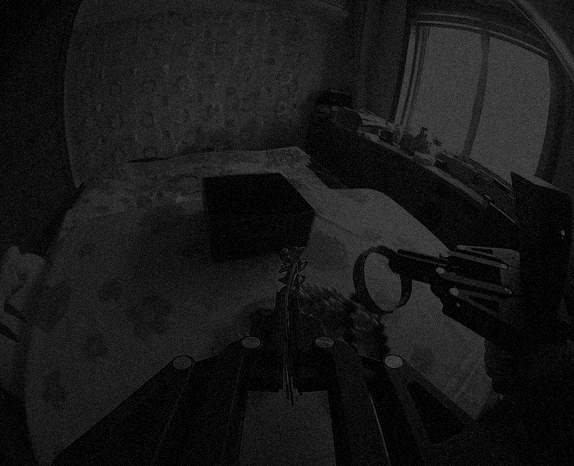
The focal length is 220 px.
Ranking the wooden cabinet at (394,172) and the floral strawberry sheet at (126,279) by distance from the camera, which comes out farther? Farther: the wooden cabinet
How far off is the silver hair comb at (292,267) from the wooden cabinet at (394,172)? Close to 1.50m.
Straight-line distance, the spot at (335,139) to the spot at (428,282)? roughly 1.97m
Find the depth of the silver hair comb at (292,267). It's about 0.14m away.
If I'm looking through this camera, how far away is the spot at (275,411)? Close to 0.14m.
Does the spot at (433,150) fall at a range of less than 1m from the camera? Nope
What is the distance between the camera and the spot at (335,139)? Estimated at 1.82m.
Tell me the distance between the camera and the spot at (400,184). The spot at (400,184) sits about 1.32m away.
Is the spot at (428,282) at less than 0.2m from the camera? Yep
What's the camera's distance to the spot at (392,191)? Its depth is about 1.40m.
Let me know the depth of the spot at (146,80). Roughly 1.18m.
